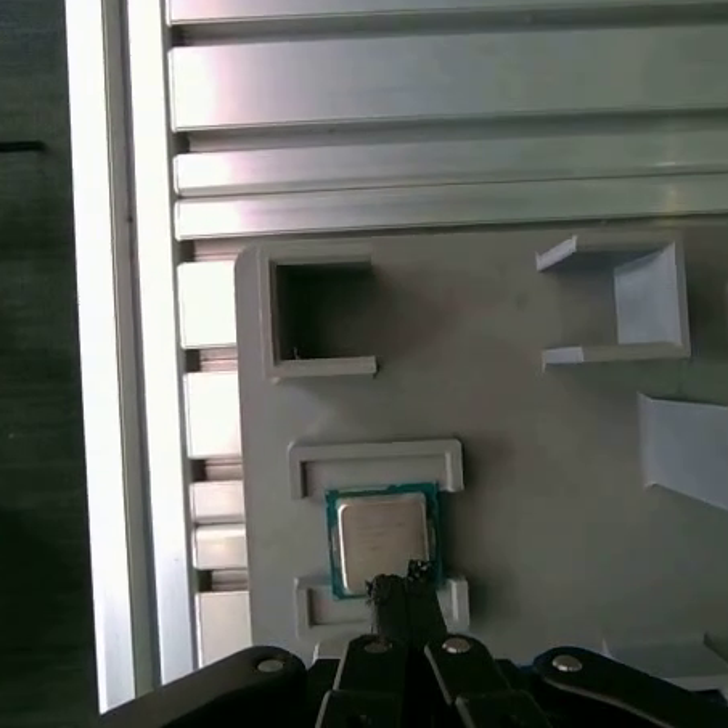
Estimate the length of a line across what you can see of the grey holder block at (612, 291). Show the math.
Real size: about 3.8 cm
Edges: (609, 232), (617, 361)
Size in pixels = sqrt((617 - 609)^2 + (361 - 232)^2) = 129 px
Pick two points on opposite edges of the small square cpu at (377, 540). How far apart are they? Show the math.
Real size: about 3.6 cm
Edges: (330, 544), (437, 536)
Size in pixels = sqrt((437 - 330)^2 + (544 - 536)^2) = 107 px
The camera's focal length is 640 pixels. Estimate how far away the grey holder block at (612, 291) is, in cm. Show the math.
Depth = focal length * real size / size in pixels = 640 * 3.8 / 129 = 18.9 cm
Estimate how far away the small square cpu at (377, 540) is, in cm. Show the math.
Depth = focal length * real size / size in pixels = 640 * 3.6 / 107 = 21.5 cm
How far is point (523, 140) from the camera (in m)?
0.23
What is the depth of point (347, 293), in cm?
22.5
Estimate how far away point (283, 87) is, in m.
0.23
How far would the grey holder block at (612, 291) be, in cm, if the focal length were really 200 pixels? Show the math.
Depth = focal length * real size / size in pixels = 200 * 3.8 / 129 = 5.9 cm
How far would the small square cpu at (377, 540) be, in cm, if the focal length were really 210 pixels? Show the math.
Depth = focal length * real size / size in pixels = 210 * 3.6 / 107 = 7.1 cm
